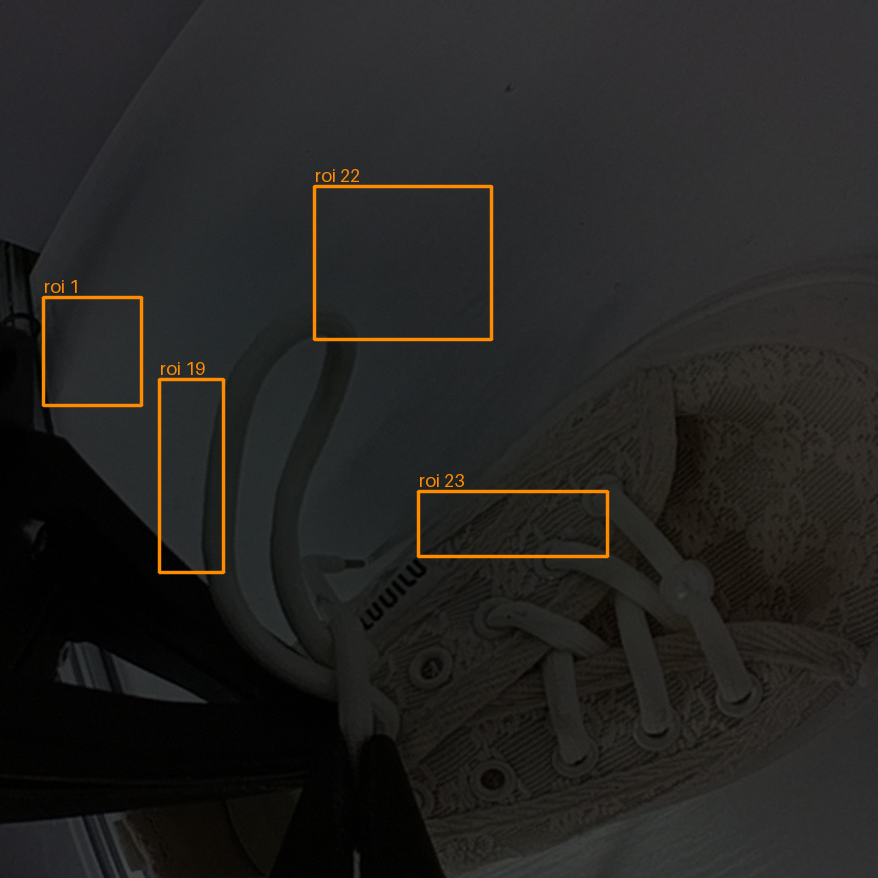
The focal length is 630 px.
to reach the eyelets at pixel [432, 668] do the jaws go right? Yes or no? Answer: Yes.
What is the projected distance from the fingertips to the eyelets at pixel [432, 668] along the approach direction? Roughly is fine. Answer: 2cm.
